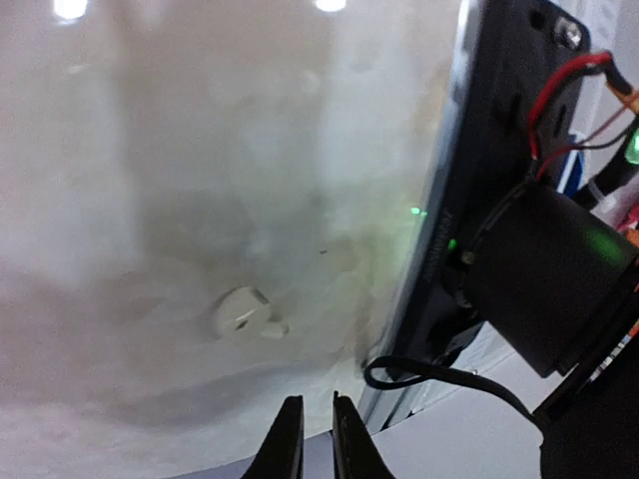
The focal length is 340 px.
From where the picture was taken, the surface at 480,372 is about 301 mm away.
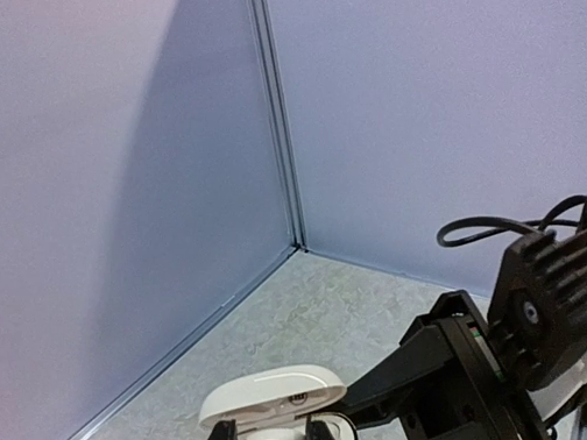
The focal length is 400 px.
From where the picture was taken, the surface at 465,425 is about 131 mm away.
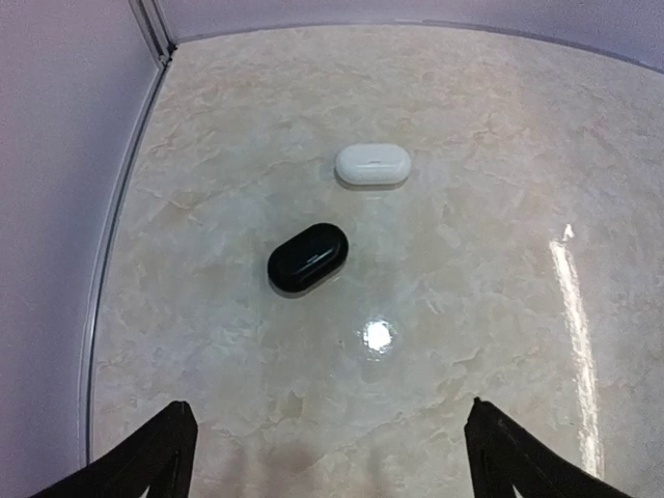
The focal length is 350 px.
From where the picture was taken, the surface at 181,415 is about 89 mm away.
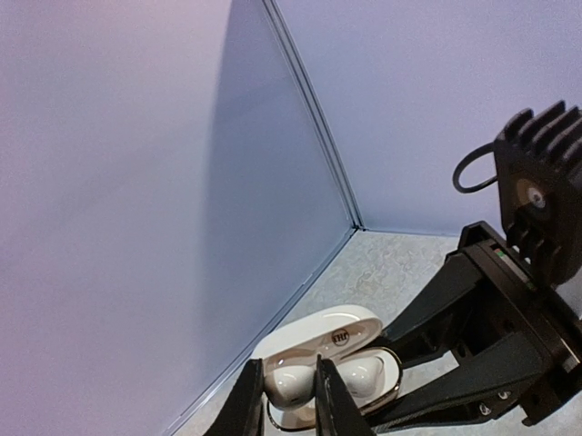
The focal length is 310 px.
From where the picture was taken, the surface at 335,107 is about 833 mm away.
